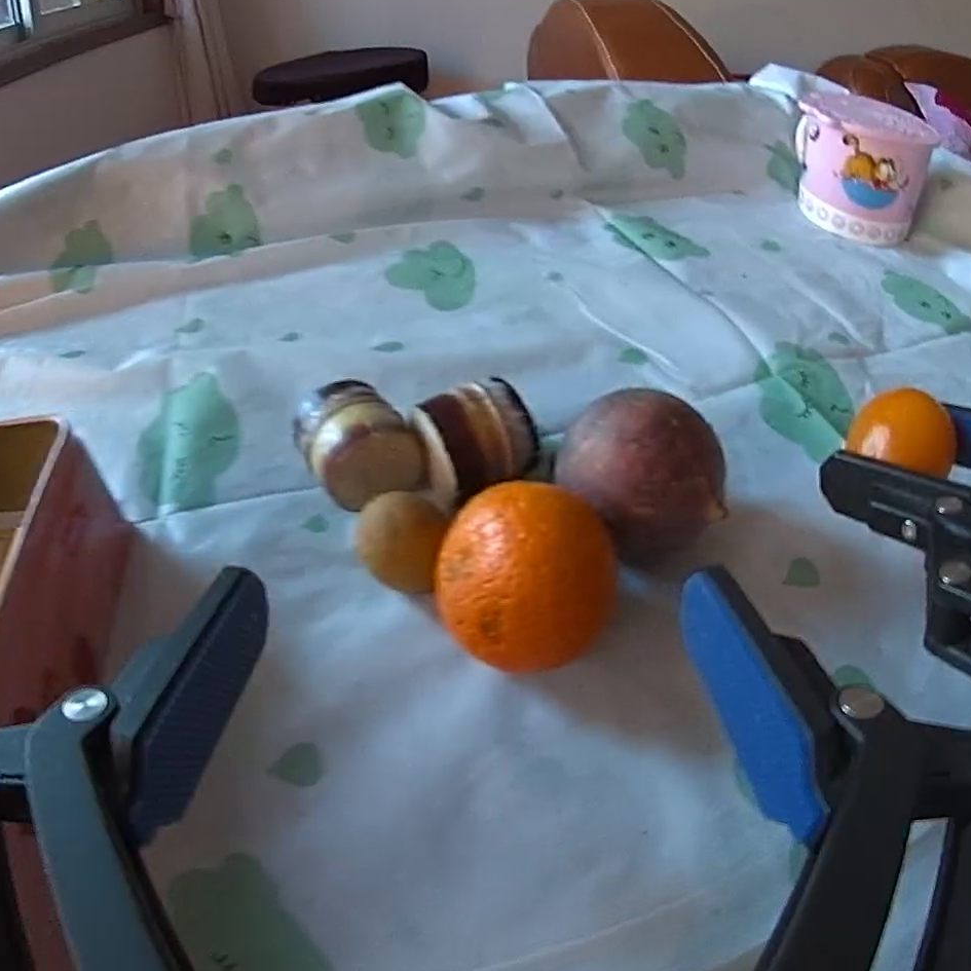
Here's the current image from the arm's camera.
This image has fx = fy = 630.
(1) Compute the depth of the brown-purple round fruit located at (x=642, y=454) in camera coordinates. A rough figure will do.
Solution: From where the picture was taken, the brown-purple round fruit located at (x=642, y=454) is about 15cm away.
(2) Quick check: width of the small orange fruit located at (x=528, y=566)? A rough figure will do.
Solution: Edge to edge, the small orange fruit located at (x=528, y=566) spans 4cm.
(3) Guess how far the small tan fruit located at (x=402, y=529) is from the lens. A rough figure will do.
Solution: The distance between the lens and the small tan fruit located at (x=402, y=529) is 16cm.
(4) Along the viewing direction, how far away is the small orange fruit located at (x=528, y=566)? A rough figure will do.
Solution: The distance from the camera to the small orange fruit located at (x=528, y=566) comes out to 13cm.
